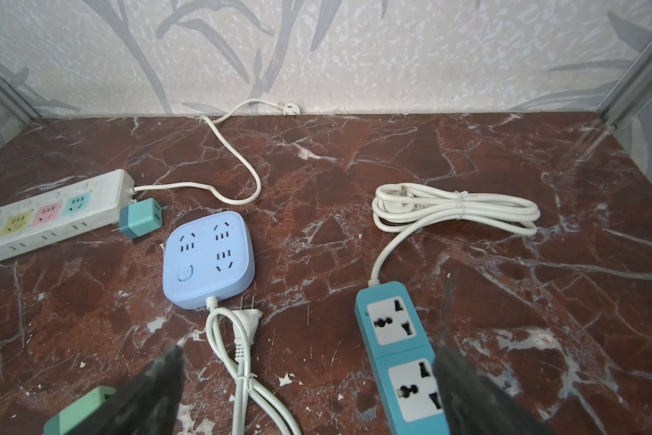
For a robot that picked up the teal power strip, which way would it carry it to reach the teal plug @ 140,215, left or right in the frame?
left
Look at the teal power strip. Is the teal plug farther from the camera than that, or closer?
farther
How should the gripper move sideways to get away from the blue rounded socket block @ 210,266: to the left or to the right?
right
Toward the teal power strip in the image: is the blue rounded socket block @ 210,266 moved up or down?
down
